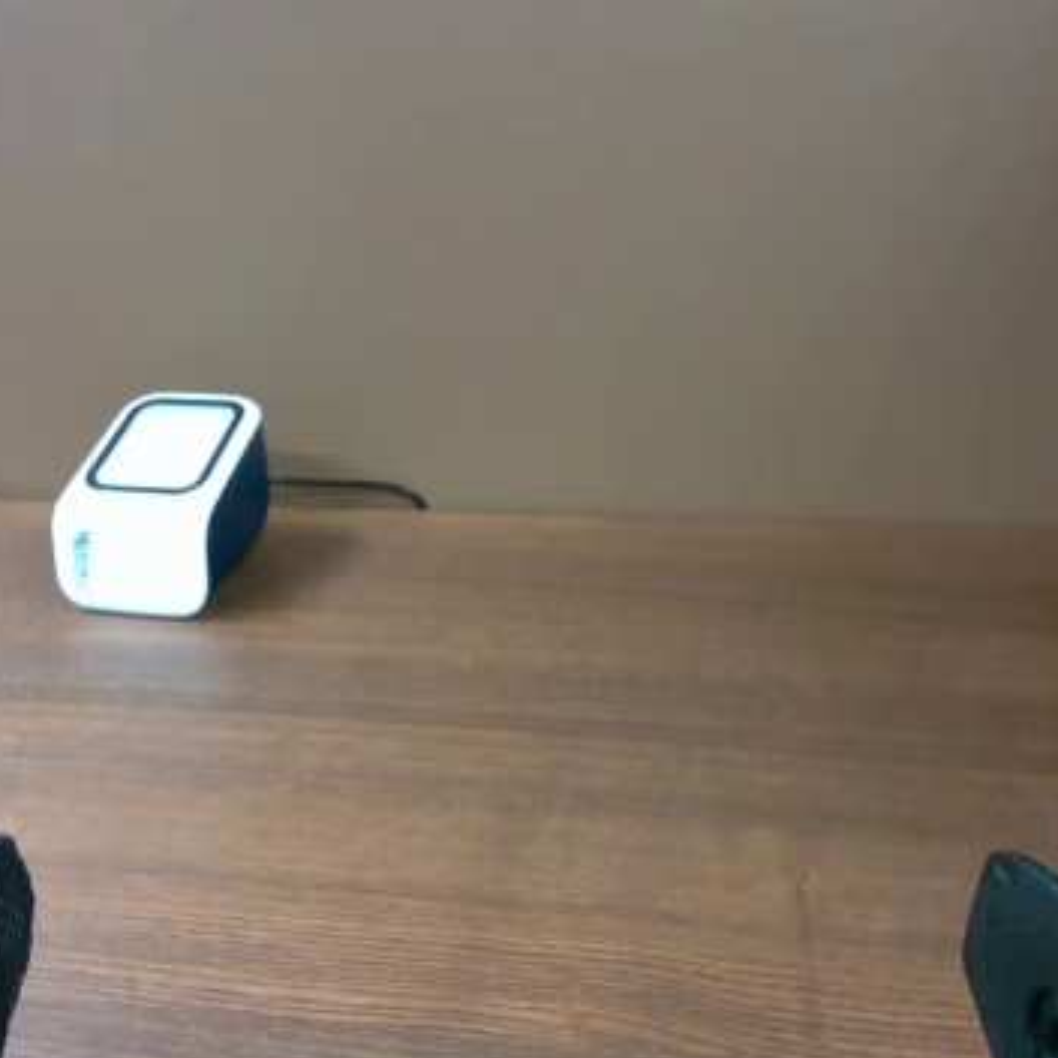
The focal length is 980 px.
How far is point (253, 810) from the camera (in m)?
0.380
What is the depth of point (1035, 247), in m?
0.531
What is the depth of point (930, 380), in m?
0.571
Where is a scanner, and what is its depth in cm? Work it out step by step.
Location: (160, 503)
Endpoints: (58, 504), (266, 504)
Size in the image = 266 - 58 = 208 px
Physical size ≈ 10.8 cm
Distance from the camera = focal length × physical size / size in the image = 980 × 10.8 / 208 = 50.9 cm
